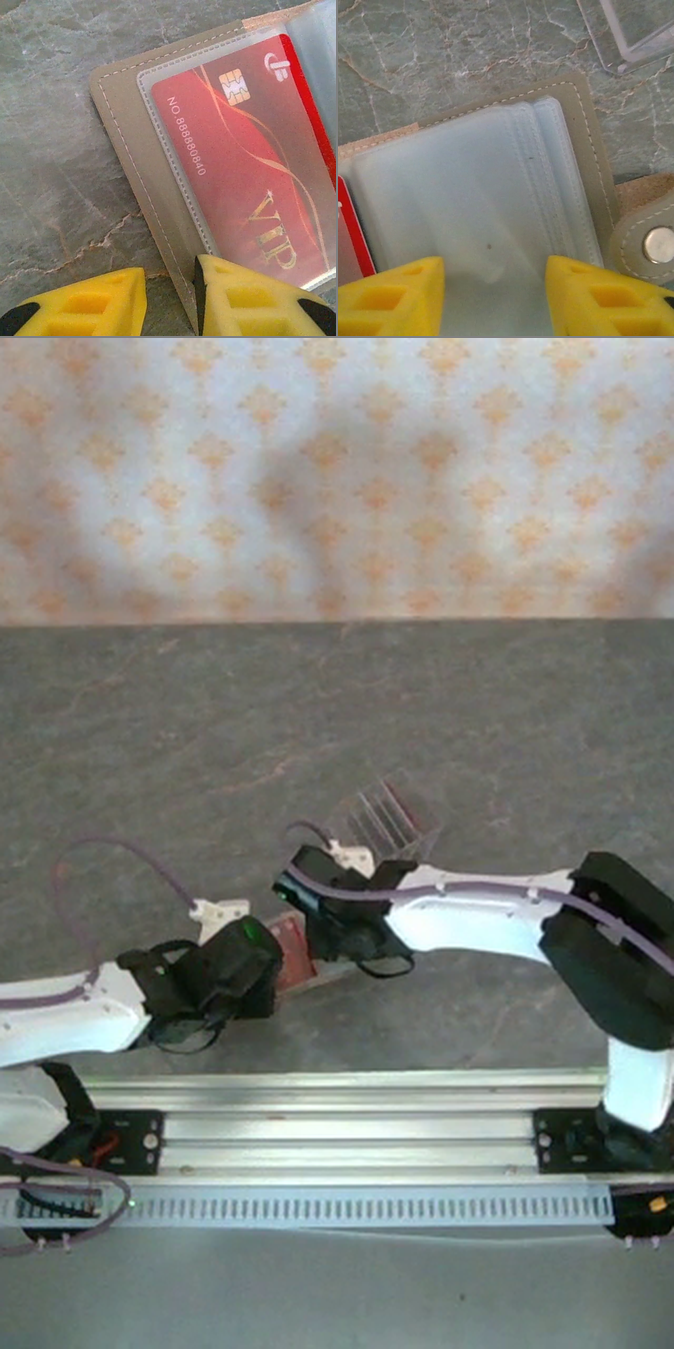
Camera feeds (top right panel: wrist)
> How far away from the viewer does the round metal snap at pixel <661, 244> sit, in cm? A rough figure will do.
Roughly 7 centimeters.
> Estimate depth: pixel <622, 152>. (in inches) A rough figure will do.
Roughly 4 inches.
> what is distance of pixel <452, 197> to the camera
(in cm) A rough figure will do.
Roughly 9 centimeters.
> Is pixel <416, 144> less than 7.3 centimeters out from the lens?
No.
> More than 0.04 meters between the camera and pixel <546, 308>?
Yes.
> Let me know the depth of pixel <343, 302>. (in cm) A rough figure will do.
Roughly 6 centimeters.
